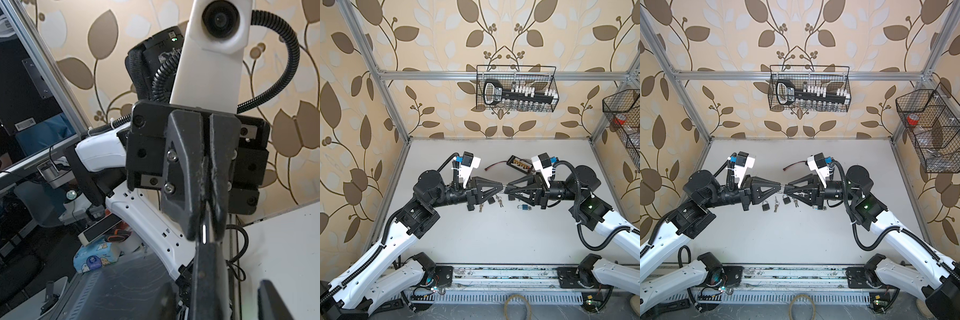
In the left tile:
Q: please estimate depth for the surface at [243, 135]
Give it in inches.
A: 7.3 inches
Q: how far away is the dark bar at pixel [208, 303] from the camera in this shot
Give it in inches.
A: 3.1 inches
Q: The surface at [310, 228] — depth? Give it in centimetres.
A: 57.5 centimetres
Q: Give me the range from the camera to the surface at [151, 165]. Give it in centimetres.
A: 19.2 centimetres
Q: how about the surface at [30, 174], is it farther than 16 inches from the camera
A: yes
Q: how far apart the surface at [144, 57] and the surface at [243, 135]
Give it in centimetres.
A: 13.0 centimetres
